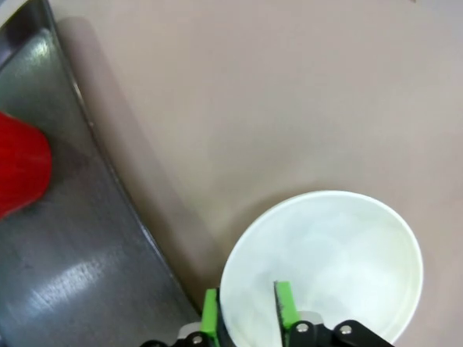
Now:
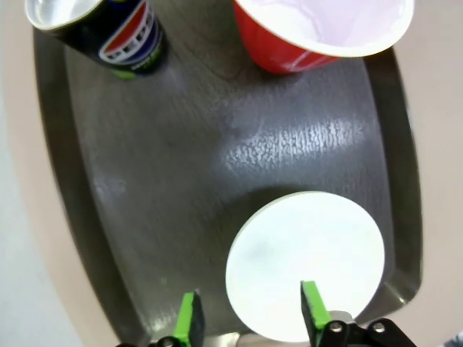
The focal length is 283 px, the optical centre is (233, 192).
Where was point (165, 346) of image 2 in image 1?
on the gripper
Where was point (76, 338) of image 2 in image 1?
out of view
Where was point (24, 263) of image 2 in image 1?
out of view
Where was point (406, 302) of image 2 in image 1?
out of view
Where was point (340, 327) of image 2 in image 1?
on the gripper
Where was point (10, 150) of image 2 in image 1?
out of view
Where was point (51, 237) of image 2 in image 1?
out of view
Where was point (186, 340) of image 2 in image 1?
on the gripper
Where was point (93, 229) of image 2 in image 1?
out of view
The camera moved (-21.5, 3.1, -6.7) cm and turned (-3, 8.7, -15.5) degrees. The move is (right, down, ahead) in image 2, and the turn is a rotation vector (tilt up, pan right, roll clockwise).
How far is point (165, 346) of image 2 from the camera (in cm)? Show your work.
In image 1: it moves with the camera, so can't triangulate
Depth ≈ 9.6 cm
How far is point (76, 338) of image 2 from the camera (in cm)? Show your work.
In image 1: out of view, so can't triangulate
Depth ≈ 23.8 cm
